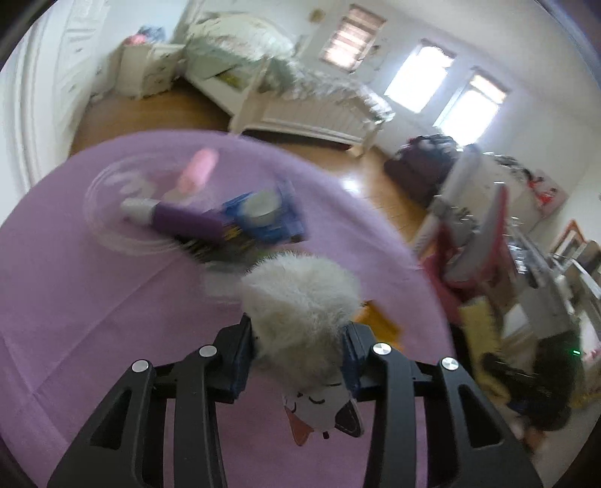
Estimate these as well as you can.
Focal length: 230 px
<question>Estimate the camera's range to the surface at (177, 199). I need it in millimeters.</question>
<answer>I'd say 207 millimeters.</answer>
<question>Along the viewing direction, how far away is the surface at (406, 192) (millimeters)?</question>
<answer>2466 millimeters.</answer>
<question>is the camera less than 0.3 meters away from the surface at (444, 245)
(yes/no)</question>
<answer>no</answer>
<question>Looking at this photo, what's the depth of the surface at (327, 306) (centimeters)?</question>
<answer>It's about 9.5 centimeters away.</answer>
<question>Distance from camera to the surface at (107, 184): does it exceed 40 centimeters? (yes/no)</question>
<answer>no</answer>
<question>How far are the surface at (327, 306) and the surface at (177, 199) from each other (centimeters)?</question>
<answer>Approximately 18.8 centimeters.</answer>
